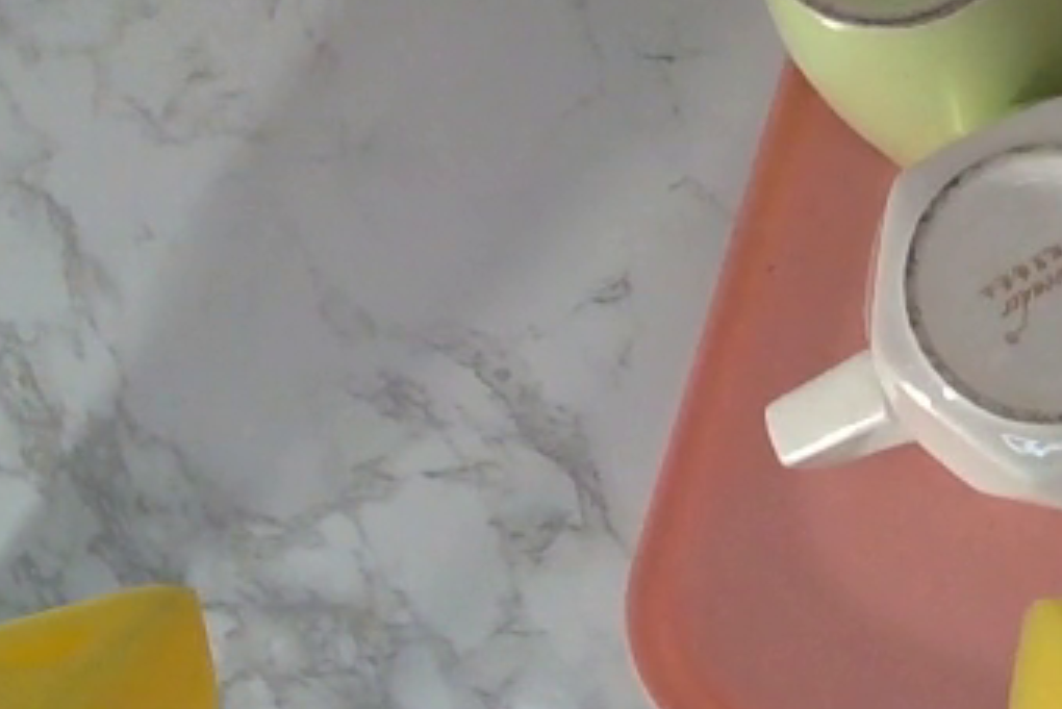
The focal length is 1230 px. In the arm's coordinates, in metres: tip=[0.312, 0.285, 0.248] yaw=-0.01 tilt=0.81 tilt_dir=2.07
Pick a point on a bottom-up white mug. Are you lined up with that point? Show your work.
Bottom-up white mug: pixel (1060, 304)
Spot straight below the gripper: (1060, 548)
Offset right in the image ~ 0.019 m
Offset up in the image ~ 0.042 m
Image right, in the arm's axes = (cos(yaw), sin(yaw)) = (cos(-0.01), sin(-0.01)) = (1.000, -0.010)
Image up, in the arm's axes = (-sin(yaw), cos(yaw)) = (0.010, 1.000)
Move = offset right * image right + offset up * image up = 0.019 * (1.000, -0.010) + 0.042 * (0.010, 1.000) = (0.019, 0.042) m
New position = tip + move = (0.312, 0.285) + (0.019, 0.042) = (0.331, 0.327) m
Length of the move = sqrt(0.019**2 + 0.042**2) = 0.046 m
Lined up (within 0.02 m)? 0.046 >= 0.02, so no
